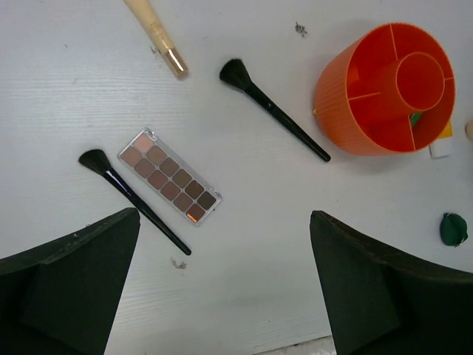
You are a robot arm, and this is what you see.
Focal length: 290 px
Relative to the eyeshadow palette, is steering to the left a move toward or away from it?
toward

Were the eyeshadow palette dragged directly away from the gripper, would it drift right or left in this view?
left

